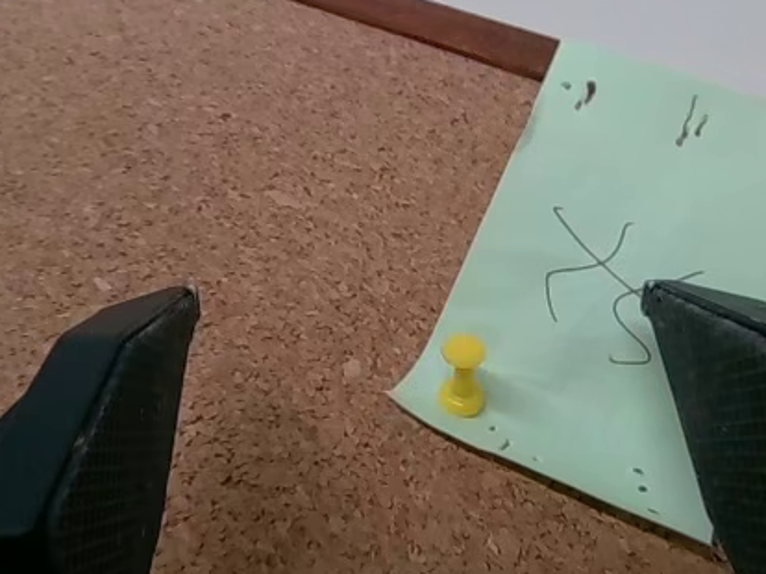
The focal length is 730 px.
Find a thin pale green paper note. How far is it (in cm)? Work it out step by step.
Position in the image: (657, 173)
Opposite edges: (548, 476), (703, 81)
Size in pixels = √((703 - 548)² + (476 - 81)²) = 424 px
Physical size ≈ 6.9 cm
Distance from the camera = focal length · physical size / size in pixels = 730 · 6.9 / 424 = 11.9 cm
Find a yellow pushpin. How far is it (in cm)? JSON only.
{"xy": [463, 399], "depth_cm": 11.4}
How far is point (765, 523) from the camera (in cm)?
7.4
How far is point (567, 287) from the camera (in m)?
0.121
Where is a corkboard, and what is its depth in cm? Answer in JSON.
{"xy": [139, 123], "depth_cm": 17.6}
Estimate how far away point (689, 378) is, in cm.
9.3
